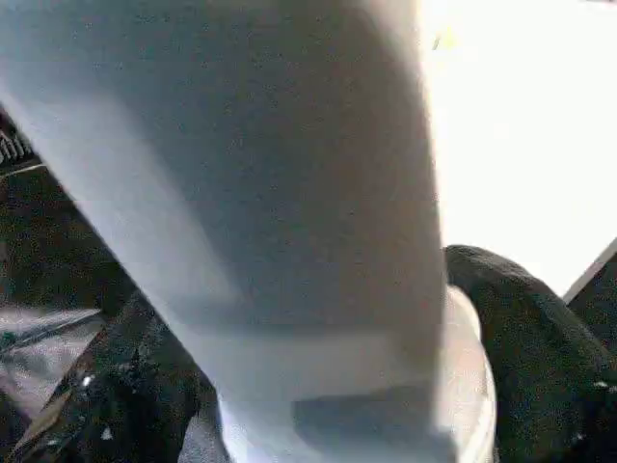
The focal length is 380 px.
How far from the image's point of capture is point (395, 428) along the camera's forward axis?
69 millimetres

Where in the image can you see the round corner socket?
[386,414]

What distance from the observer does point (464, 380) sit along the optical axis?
6.8 cm

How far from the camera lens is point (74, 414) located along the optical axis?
5.6 cm

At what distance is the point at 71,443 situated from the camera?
2.16 inches

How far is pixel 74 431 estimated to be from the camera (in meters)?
0.06
